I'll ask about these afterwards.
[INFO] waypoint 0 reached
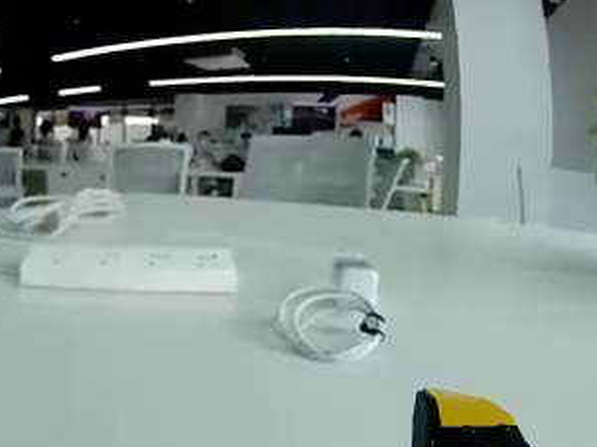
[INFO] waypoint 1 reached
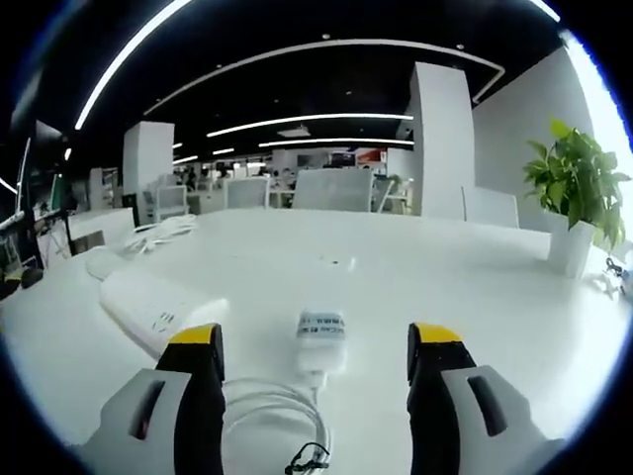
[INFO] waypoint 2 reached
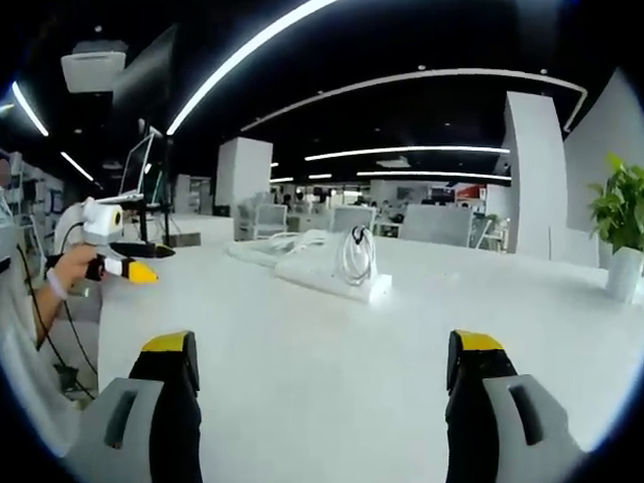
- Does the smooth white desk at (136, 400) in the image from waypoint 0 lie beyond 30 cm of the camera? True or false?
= false
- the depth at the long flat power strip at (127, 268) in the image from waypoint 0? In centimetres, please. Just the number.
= 34.4
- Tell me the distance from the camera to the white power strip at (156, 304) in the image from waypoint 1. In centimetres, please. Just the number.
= 15.3
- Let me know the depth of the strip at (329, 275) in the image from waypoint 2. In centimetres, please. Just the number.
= 35.7
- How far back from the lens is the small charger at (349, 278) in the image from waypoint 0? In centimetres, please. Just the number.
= 35.1
